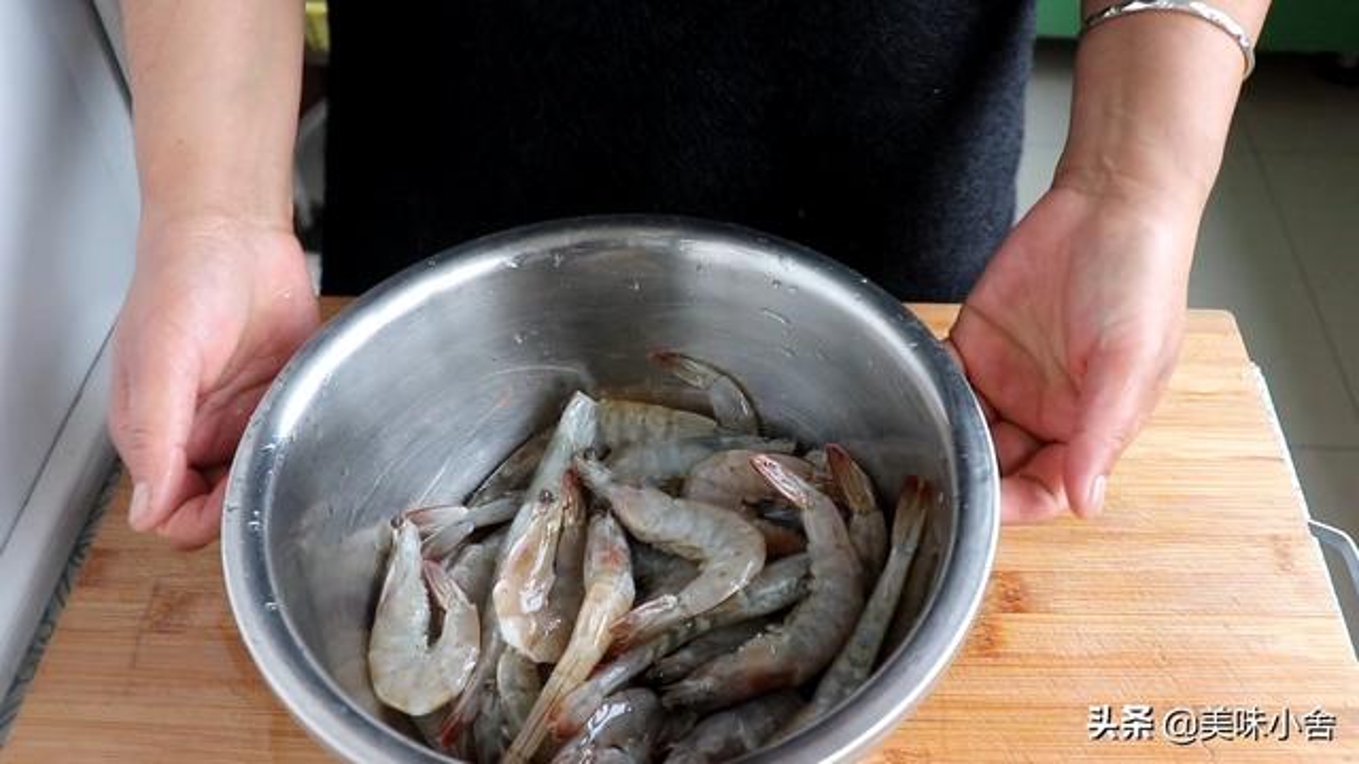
the raw shrimp at <540, 533> distance from point <563, 73> ... 18.8 cm
more distant of point <1132, 357> / point <563, 73> ... point <563, 73>
measured depth of the raw shrimp at <540, 533> ... 68.1 cm
point <1226, 58> camera range ... 68.4 cm
